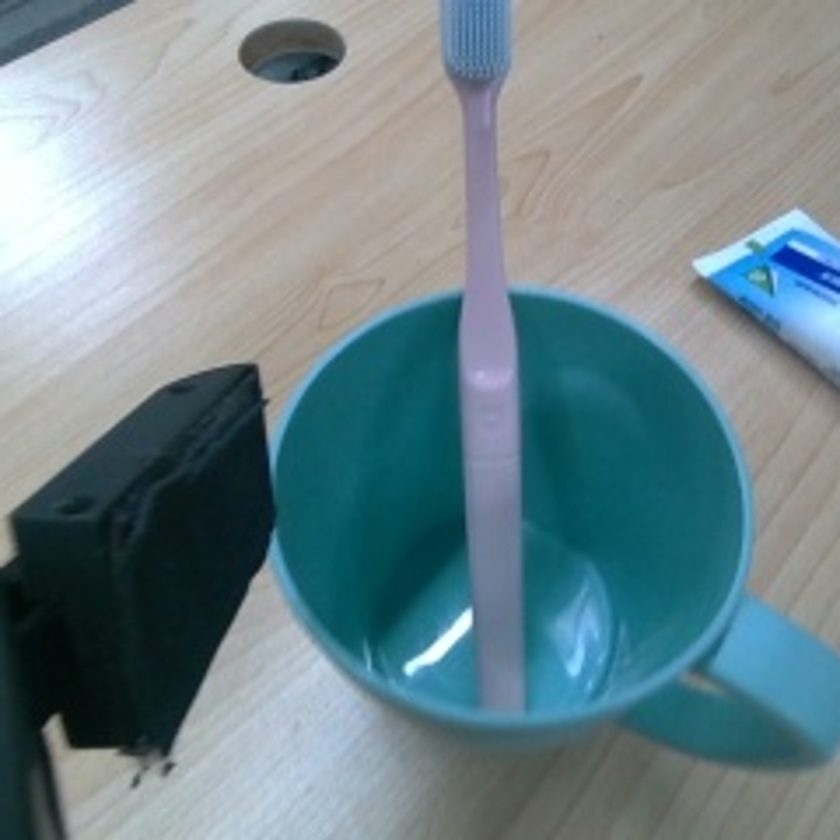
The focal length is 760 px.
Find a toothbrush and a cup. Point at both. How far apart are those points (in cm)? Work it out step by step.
Toothbrush: pixel (491, 439), depth ≈ 15.8 cm
Cup: pixel (351, 526), depth ≈ 18.2 cm
Offset in the image plane ≈ 4.1 cm
Depth offset = 18.2 - 15.8 = 2.4 cm
Straight-line distance = √(offset in the image plane² + depth offset²) = √(4.1² + 2.4²) = 4.8 cm
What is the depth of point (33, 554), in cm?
6.7
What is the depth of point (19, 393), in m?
0.26
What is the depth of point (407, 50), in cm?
35.9
